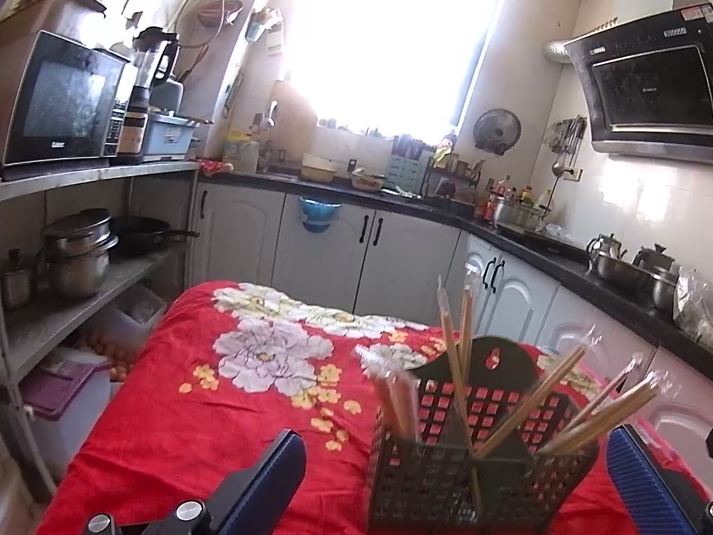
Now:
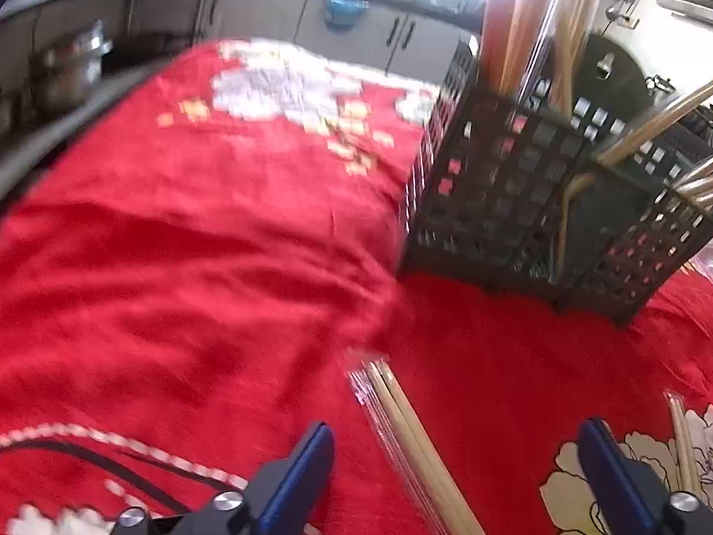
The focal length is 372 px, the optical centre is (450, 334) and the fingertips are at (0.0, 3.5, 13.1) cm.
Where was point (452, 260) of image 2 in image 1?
[401, 521]
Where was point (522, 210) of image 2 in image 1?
[437, 492]
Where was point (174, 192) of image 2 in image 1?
[211, 474]
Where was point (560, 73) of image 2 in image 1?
[453, 384]
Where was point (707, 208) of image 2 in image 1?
[580, 452]
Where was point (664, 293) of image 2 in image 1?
[581, 495]
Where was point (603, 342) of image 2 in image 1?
out of view
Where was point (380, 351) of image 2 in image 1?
out of view
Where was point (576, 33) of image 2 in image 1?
[463, 348]
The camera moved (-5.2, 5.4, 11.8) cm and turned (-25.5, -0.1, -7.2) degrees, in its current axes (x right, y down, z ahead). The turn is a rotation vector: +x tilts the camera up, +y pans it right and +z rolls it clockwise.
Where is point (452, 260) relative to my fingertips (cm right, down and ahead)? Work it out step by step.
In image 1: (401, 521)
Lens distortion: too large to triangulate
Depth by eye ≈ 19.6 cm
Right of the camera = (x - centre x) × depth / focal length = (452 - 450) × 19.6 / 372 = 0.1 cm
Down from the camera = (y - centre y) × depth / focal length = (260 - 334) × 19.6 / 372 = -3.9 cm
Offset = (right, down, depth) - fingertips = (0.1, -3.9, 19.6) - (0.0, 3.5, 13.1) = (0.1, -7.4, 6.5) cm
Between the fingers? no
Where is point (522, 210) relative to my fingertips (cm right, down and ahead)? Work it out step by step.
In image 1: (437, 492)
Lens distortion: too large to triangulate
Depth by eye ≈ 17.4 cm
Right of the camera ≈ 3.5 cm
Down from the camera ≈ -6.2 cm
Offset = (right, down, depth) - fingertips = (3.5, -6.2, 17.4) - (0.0, 3.5, 13.1) = (3.5, -9.7, 4.3) cm
Between the fingers? no
